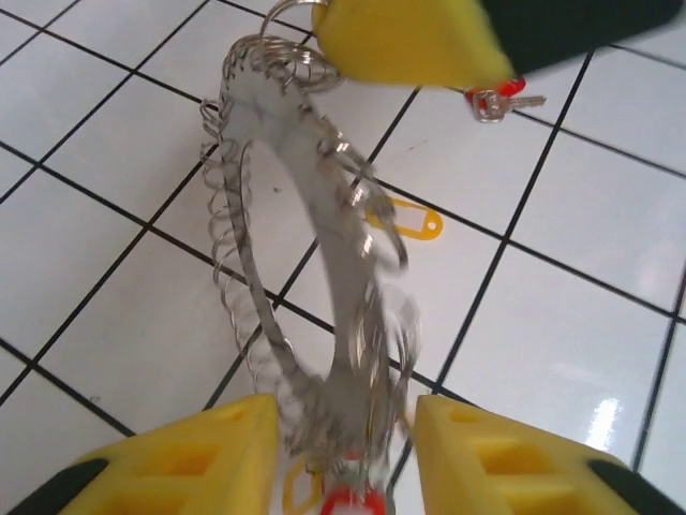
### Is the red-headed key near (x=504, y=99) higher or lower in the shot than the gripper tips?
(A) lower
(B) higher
(B)

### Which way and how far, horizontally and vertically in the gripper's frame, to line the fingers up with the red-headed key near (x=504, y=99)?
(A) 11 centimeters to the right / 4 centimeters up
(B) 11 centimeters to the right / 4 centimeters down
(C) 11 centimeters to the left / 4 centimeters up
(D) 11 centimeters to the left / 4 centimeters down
(A)

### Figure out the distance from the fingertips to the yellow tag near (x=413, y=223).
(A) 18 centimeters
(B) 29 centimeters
(A)

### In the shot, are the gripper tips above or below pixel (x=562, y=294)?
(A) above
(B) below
(B)

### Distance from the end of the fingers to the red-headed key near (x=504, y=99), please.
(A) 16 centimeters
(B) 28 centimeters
(B)

